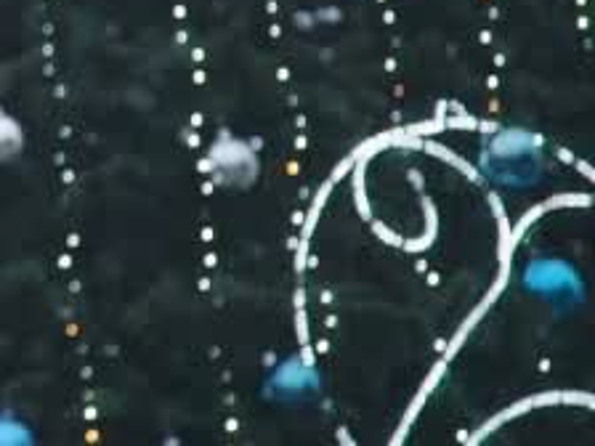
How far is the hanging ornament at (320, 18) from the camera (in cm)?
1328.1
